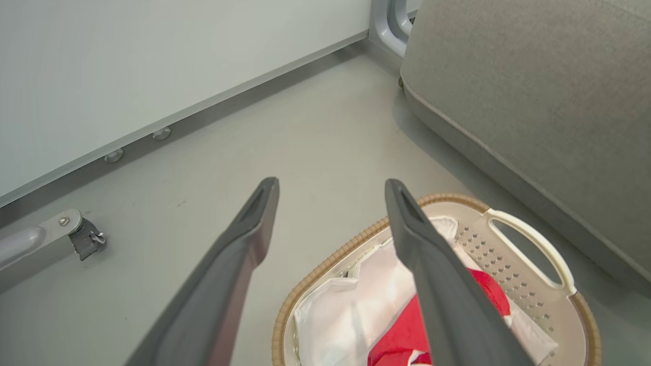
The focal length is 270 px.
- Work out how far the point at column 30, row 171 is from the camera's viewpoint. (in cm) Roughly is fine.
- 41 cm
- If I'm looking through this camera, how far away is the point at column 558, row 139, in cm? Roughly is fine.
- 31 cm
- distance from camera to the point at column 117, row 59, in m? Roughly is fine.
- 0.38 m
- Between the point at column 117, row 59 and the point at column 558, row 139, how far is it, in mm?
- 604 mm
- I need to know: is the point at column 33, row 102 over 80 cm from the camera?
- no
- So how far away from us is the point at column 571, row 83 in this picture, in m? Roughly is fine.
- 0.27 m
